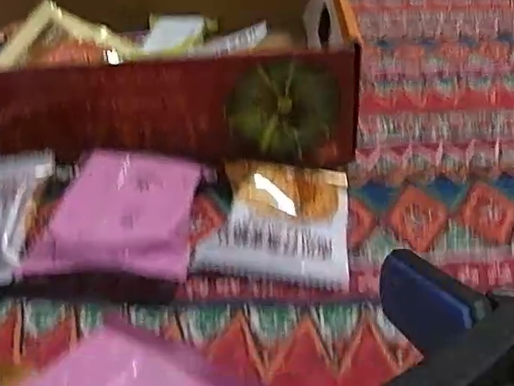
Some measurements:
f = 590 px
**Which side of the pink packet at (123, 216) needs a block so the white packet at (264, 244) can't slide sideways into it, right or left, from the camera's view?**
right

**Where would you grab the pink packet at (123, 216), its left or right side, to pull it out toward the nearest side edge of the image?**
left

